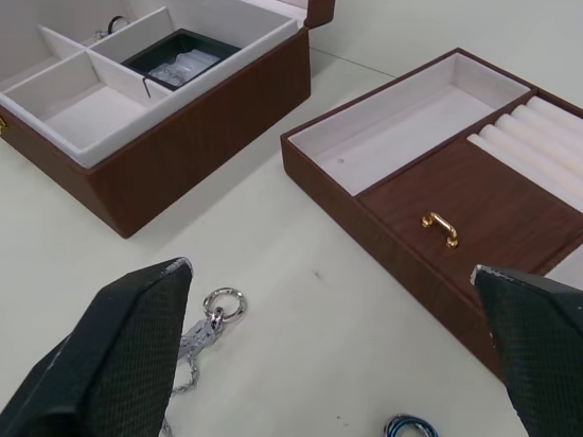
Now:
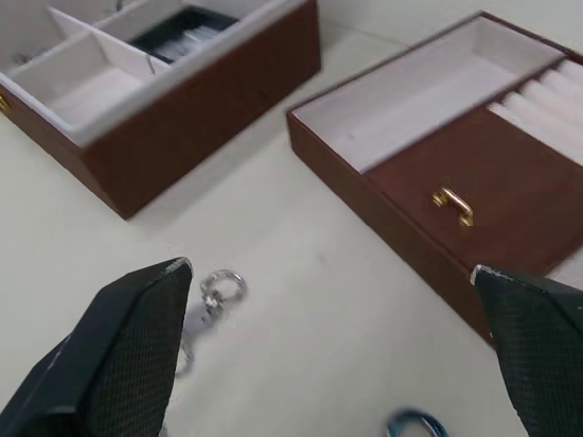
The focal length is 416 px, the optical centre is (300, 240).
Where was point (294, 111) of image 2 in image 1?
[289, 137]
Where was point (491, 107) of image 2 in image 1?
[470, 138]
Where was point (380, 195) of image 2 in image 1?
[373, 218]
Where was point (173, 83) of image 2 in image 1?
[176, 108]
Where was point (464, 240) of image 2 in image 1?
[452, 259]
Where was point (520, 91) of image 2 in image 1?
[496, 124]
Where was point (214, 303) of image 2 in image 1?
[217, 319]
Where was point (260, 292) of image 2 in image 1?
[260, 308]
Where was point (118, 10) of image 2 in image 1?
[111, 31]
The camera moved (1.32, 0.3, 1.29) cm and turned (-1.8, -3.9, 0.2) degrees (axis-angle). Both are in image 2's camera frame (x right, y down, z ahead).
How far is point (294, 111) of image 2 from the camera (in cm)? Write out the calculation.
Same point in image 1: (289, 137)
Lens distortion: small
Without the rotation = (289, 137) rotated by (1.8, 3.9, -0.2) degrees = (317, 123)
Shift in x = 317 - 294 = 23 px
Pixels from centre = 317 - 300 = 17 px
Depth = (focal length * move right - pixels from centre * move ahead) / shift = (416 * 1.32 - 17 * 1.29) / 23 = (549.12 - 21.93) / 23 = 527.19 / 23 = 22.9 cm
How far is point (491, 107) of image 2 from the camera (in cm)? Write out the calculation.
Same point in image 1: (470, 138)
Lens distortion: small
Without the rotation = (470, 138) rotated by (1.8, 3.9, -0.2) degrees = (505, 120)
Shift in x = 505 - 491 = 14 px
Pixels from centre = 505 - 300 = 205 px
Depth = (focal length * move right - pixels from centre * move ahead) / shift = (416 * 1.32 - 205 * 1.29) / 14 = (549.12 - 264.45) / 14 = 284.67 / 14 = 20.3 cm
